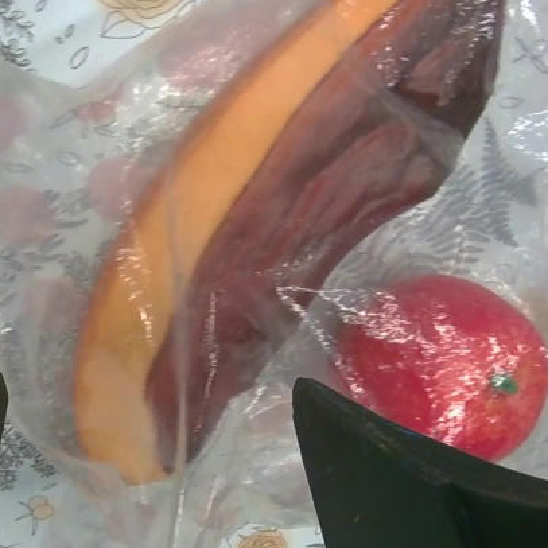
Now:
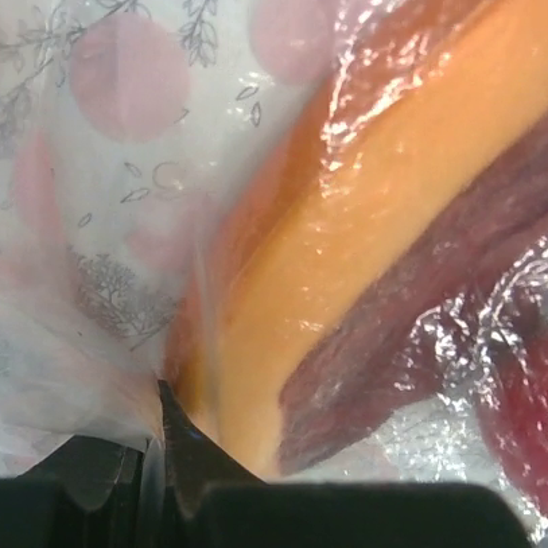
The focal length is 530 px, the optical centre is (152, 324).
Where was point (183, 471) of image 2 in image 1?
on the gripper
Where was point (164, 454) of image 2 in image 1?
on the gripper
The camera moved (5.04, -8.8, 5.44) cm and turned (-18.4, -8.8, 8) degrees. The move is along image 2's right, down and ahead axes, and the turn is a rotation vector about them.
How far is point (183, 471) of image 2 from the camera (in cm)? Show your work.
Same point in image 1: it moves with the camera, so can't triangulate
Estimated depth ≈ 8.1 cm
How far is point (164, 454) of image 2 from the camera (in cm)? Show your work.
Same point in image 1: it moves with the camera, so can't triangulate
Estimated depth ≈ 8.9 cm
